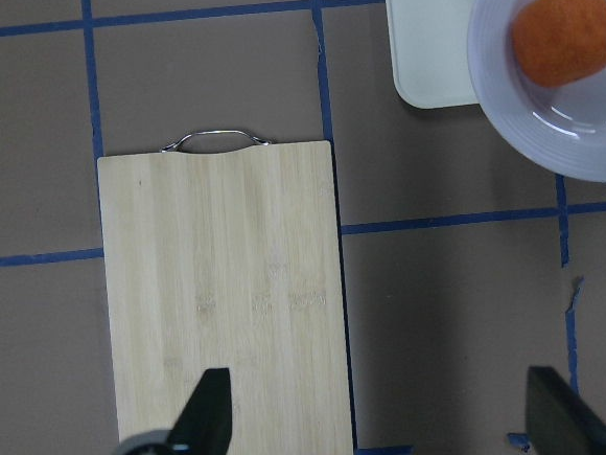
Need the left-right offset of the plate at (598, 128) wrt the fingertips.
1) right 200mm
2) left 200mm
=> 1) right 200mm
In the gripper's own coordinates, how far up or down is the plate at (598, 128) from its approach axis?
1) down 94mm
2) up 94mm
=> 2) up 94mm
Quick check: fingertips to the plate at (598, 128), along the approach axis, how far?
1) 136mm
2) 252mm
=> 2) 252mm
